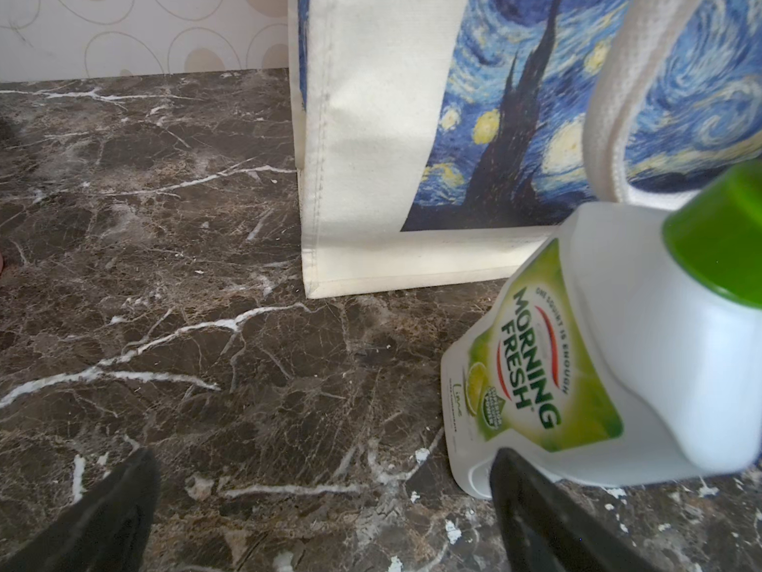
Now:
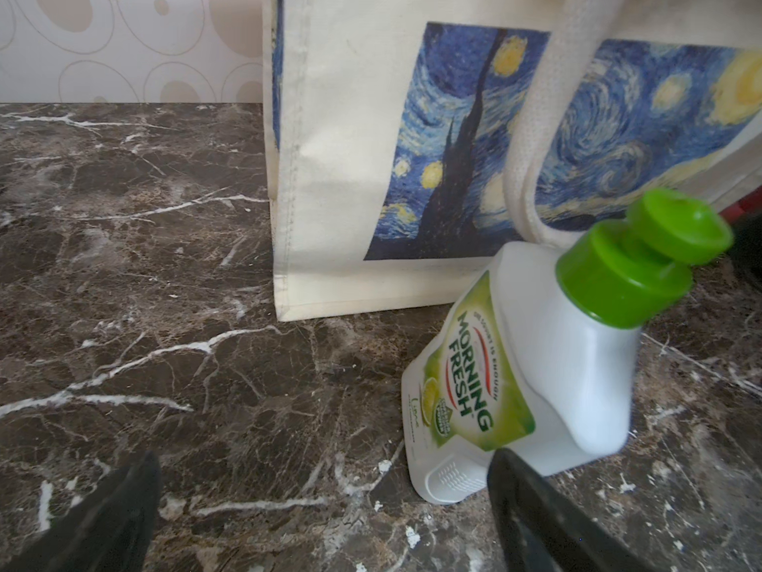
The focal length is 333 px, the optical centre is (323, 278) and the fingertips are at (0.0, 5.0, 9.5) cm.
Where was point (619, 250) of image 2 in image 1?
out of view
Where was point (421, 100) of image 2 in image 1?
[478, 31]
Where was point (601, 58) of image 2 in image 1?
out of view
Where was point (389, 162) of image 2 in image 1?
[435, 113]
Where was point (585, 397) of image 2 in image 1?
[702, 398]
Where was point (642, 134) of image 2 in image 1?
out of view
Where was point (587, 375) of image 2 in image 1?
[706, 369]
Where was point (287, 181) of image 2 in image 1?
[315, 139]
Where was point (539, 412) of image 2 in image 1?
[630, 412]
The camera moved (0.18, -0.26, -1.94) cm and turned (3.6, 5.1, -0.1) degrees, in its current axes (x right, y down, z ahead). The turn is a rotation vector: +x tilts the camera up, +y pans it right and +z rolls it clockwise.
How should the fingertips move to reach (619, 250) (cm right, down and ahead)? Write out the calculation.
Same point in image 1: out of view, so can't triangulate
Depth by eye ≈ 9.8 cm
Right of the camera = (x - centre x) * depth / focal length = (619 - 323) * 9.8 / 333 = 8.7 cm
Down from the camera = (y - centre y) * depth / focal length = (250 - 278) * 9.8 / 333 = -0.8 cm
Offset = (right, down, depth) - fingertips = (8.7, -0.8, 9.8) - (0.0, 5.0, 9.5) = (8.7, -5.8, 0.3) cm
Between the fingers? no
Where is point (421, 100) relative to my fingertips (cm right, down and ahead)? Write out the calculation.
Same point in image 1: (478, 31)
Lens distortion: small
Corrected for the turn = (478, 31) rotated by (-3.6, -5.1, 0.1) degrees = (438, 70)
Shift in y = 70 - 100 = -30 px
Pixels from centre = 70 - 278 = -208 px
Depth = (focal length * move down - pixels from centre * move ahead) / shift = (333 * (-0.26) - (-208) * (-1.94)) / (-30) = (-86.58 - 403.52) / (-30) = -490.1 / (-30) = 16.3 cm
Right of the camera ≈ 4.9 cm
Down from the camera ≈ -8.2 cm
Offset = (right, down, depth) - fingertips = (4.9, -8.2, 16.3) - (0.0, 5.0, 9.5) = (4.9, -13.2, 6.8) cm
Between the fingers? no
